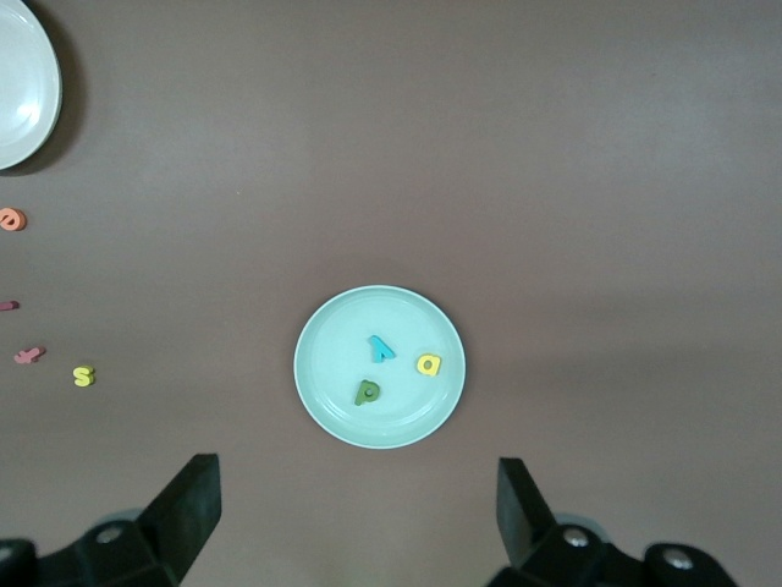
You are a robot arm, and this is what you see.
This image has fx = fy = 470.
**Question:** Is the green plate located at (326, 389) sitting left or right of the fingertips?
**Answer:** Left

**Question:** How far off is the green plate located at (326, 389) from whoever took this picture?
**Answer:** 572 millimetres

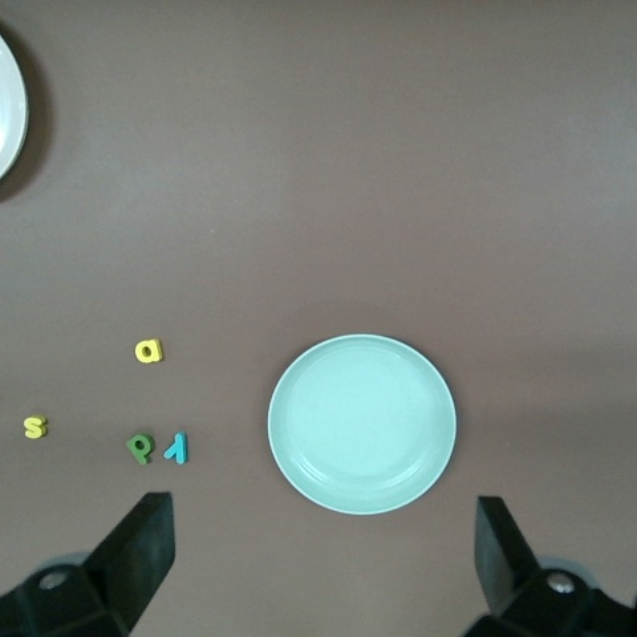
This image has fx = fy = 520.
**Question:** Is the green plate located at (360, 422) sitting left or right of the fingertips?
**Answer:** Right

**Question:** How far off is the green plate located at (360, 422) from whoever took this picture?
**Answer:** 560 millimetres

